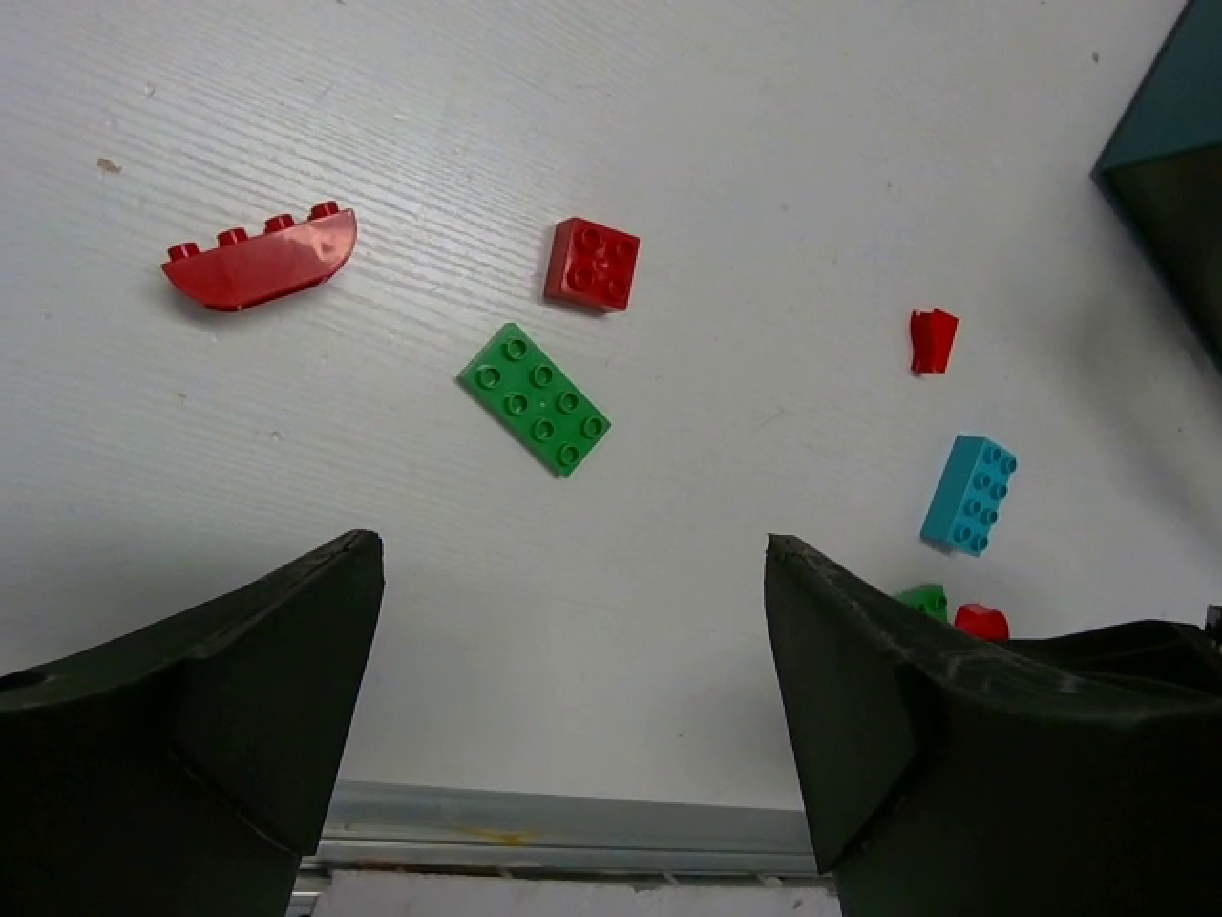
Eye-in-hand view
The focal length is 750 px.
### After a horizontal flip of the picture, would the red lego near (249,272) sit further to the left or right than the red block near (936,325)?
right

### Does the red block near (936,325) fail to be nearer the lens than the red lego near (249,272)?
yes

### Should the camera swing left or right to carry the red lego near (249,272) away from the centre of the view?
right

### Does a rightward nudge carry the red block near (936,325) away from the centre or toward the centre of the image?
away from the centre

